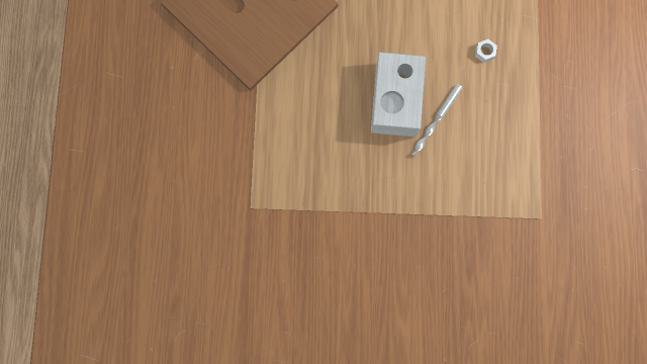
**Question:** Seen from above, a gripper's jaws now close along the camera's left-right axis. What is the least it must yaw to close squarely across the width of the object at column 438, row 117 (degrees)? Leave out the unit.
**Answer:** 34

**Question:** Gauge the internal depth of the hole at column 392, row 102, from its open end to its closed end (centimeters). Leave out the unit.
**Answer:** 0.8

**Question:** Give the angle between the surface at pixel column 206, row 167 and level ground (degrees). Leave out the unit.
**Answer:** 0

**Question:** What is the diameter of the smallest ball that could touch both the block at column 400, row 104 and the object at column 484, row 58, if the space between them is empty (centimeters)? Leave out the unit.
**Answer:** 5.7

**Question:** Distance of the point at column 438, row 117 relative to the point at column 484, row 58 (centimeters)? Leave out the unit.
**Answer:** 7.8

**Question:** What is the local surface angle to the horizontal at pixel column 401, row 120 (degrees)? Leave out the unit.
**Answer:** 1

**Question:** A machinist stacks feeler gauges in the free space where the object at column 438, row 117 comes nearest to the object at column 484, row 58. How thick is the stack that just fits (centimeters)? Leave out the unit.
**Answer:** 3.6

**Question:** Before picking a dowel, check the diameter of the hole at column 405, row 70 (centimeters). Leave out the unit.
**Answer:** 1.5

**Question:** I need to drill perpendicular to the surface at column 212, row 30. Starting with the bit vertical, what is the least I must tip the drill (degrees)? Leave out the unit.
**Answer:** 0

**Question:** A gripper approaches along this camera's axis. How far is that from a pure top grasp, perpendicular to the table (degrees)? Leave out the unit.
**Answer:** 10

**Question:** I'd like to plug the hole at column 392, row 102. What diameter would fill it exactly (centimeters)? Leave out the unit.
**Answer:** 2.3

